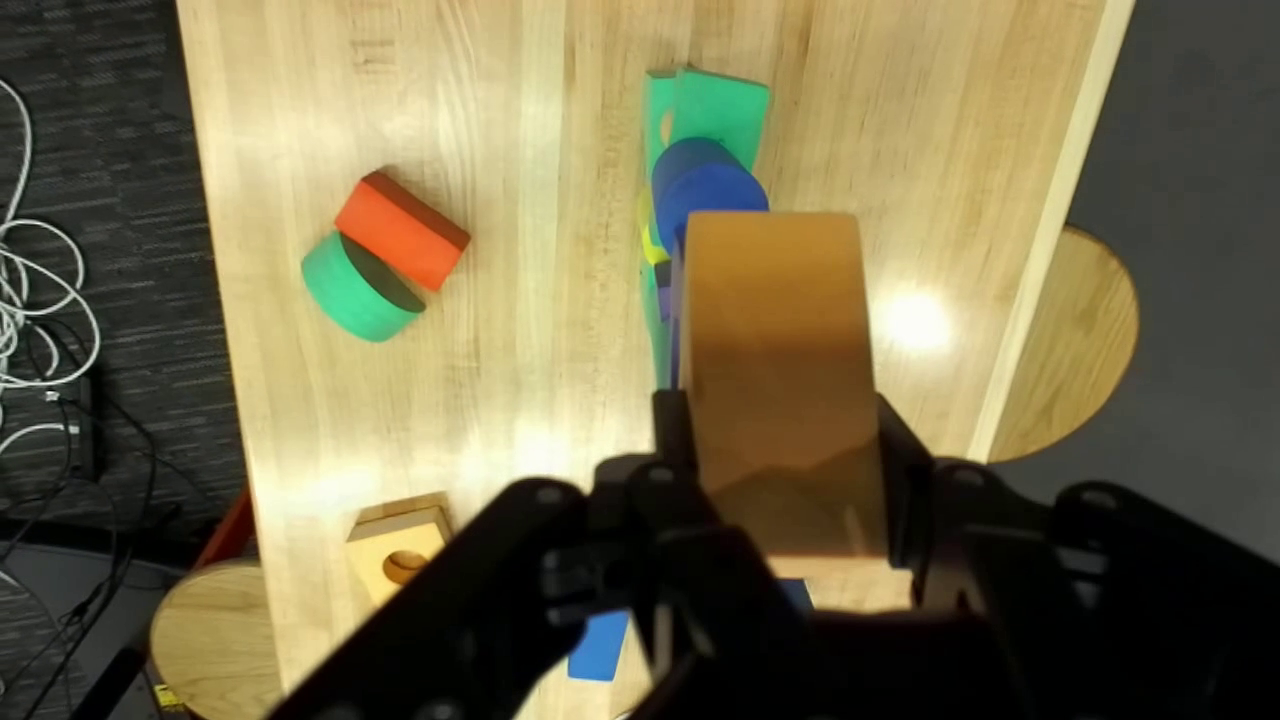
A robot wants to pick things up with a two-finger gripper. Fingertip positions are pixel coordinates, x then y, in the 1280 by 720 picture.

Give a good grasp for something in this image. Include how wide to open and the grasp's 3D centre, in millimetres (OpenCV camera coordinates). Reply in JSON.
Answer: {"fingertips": [[350, 182], [462, 269]], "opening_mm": 89, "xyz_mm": [-156, -89, 493]}

